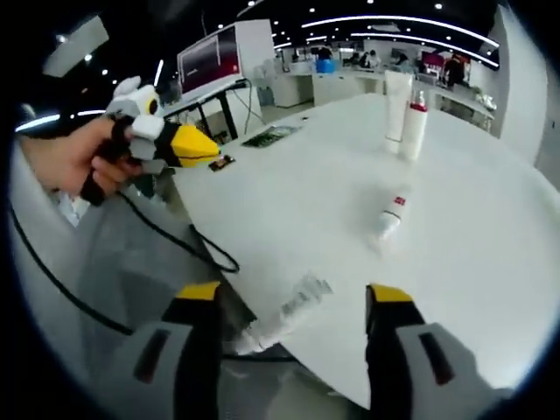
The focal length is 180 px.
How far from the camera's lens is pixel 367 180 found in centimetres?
30.6

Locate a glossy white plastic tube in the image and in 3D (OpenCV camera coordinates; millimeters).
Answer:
[399, 104], at (215, -202, 284)

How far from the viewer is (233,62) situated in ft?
1.609

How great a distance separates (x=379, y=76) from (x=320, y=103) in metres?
1.168

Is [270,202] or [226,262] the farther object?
[270,202]

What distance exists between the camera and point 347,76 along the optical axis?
217.2cm

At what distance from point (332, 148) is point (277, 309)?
1.163 ft

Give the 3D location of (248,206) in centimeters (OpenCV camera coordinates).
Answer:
(-7.4, 0.3, 29.9)

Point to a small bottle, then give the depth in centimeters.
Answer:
(392,213), 20.8 centimeters

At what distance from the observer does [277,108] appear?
12.017ft

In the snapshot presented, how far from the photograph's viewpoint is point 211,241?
0.253 m

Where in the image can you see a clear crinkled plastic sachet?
(294, 306)

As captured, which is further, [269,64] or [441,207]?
[269,64]

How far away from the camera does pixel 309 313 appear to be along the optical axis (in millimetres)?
166

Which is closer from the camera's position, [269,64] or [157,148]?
[157,148]

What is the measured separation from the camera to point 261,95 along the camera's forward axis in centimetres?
383.7

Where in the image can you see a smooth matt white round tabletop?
(490, 262)

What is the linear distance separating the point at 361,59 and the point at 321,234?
5.652 metres

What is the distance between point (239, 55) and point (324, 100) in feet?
8.906

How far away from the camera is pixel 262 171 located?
37.3 cm

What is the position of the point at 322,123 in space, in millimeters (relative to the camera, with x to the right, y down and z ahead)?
(95, -257, 537)
